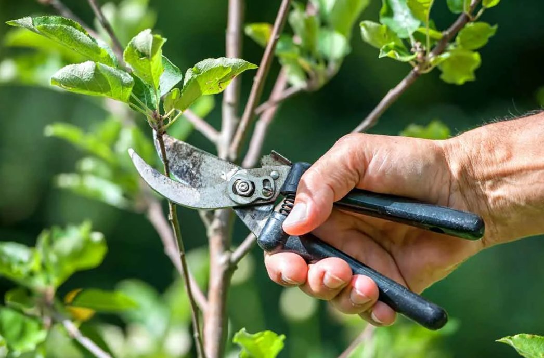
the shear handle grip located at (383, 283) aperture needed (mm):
14
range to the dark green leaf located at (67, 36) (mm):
566
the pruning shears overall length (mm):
208
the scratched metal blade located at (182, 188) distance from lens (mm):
645
